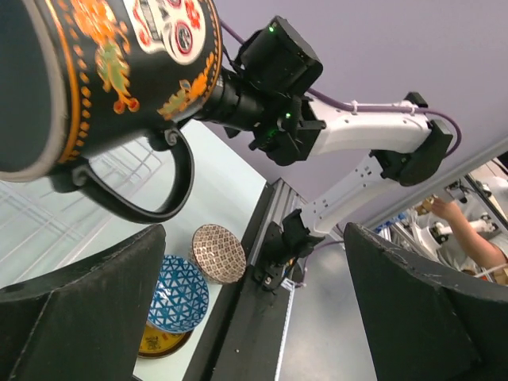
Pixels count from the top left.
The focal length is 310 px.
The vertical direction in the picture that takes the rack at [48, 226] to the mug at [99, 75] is up.
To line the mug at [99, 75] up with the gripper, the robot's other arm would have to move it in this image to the right.
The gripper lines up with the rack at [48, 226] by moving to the left.
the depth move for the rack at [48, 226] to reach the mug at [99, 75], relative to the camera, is closer
